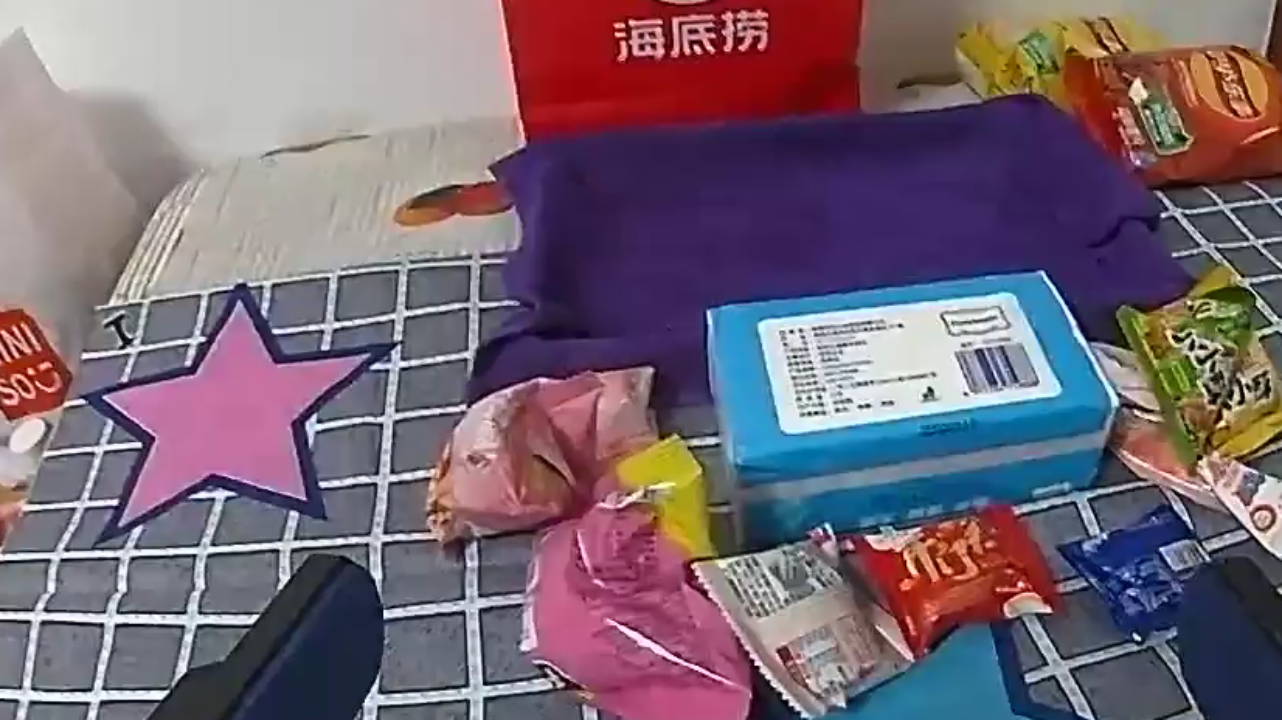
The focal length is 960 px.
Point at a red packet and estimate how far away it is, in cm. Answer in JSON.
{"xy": [967, 568], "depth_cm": 34.3}
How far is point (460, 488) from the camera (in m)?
0.344
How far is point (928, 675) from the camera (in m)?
0.325
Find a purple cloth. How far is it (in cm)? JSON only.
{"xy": [665, 225], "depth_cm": 55.4}
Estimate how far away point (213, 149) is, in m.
0.644
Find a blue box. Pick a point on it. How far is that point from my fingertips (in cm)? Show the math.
Where the fingertips would meet: pixel (782, 538), depth ≈ 13.1 cm
Blue box: pixel (897, 401), depth ≈ 36.5 cm
Forward = object depth − fingertip depth = 36.5 − 13.1 = 23.4 cm
Right of the fingertips ≈ 4.4 cm
Down from the fingertips ≈ 0.8 cm
Straight-line distance = √(forward² + right² + down²) = √(23.4² + 4.4² + 0.8²) = 23.8 cm
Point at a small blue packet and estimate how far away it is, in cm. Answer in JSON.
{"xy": [1139, 560], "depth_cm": 34.6}
